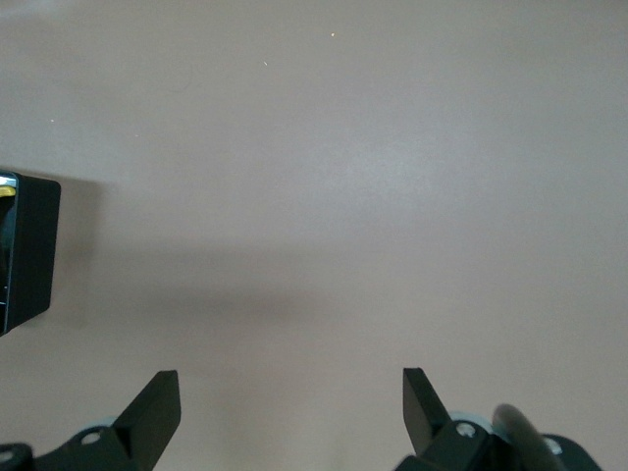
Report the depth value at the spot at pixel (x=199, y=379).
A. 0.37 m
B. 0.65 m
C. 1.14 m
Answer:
B
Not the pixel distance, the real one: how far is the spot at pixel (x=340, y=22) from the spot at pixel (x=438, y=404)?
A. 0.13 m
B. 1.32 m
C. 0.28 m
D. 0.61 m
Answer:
D
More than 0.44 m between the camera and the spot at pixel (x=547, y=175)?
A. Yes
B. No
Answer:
A
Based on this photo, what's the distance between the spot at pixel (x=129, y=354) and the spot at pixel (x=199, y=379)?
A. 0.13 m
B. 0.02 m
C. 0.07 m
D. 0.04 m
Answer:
A
